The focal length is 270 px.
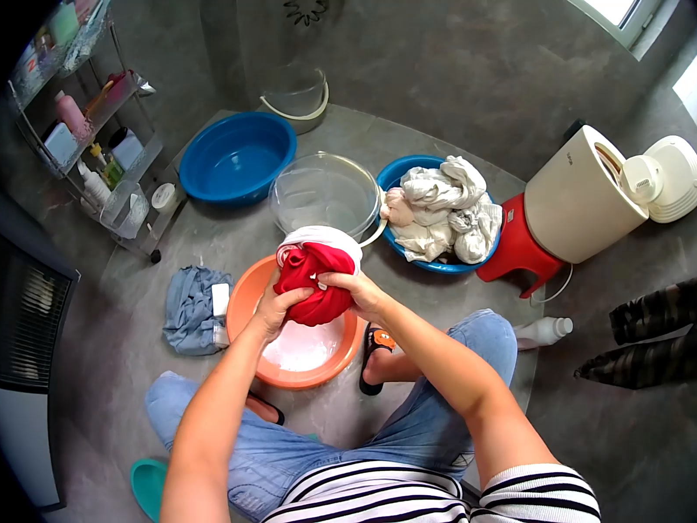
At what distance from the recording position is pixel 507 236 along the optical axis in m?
0.792

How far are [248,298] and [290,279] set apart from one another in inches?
13.80

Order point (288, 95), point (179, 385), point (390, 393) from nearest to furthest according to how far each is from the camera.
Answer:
1. point (179, 385)
2. point (390, 393)
3. point (288, 95)

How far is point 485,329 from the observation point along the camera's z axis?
1.260ft

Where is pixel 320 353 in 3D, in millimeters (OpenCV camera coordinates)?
(-85, 268, 755)

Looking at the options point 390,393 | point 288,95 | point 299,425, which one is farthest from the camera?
point 288,95

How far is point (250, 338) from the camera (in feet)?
1.249

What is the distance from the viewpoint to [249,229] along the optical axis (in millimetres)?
925

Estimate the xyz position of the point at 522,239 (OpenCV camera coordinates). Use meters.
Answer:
(0.562, -0.077, 0.738)

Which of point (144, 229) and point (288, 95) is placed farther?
point (288, 95)

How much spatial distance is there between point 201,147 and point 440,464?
1.209 meters

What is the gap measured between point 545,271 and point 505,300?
0.759ft

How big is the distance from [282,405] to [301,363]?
0.501ft

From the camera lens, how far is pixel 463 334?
41.4 cm

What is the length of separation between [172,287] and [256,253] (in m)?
0.329

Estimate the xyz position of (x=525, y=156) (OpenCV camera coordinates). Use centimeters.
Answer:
(84.0, -52.3, 102.4)

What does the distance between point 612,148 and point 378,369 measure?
1.006m

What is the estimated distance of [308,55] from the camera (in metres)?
0.947

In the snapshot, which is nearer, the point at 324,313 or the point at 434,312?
the point at 324,313

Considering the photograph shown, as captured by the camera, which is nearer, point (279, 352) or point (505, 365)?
point (505, 365)

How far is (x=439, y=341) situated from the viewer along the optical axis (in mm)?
361

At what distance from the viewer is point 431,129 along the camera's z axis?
1.168 metres

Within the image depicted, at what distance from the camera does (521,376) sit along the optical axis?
825mm
